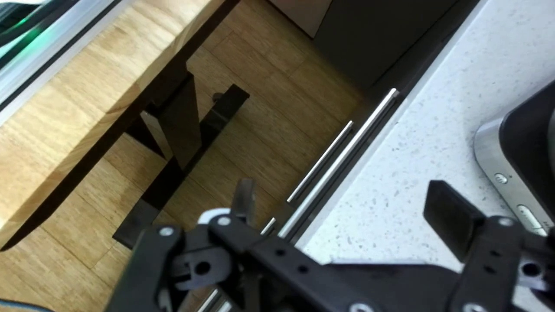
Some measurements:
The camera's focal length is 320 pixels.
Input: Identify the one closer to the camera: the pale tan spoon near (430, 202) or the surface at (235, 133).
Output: No pale tan spoon visible.
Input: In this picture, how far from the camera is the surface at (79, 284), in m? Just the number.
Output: 0.995
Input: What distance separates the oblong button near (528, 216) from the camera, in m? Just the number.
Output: 0.249
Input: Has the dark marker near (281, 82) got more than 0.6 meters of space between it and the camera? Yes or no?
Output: Not visible.
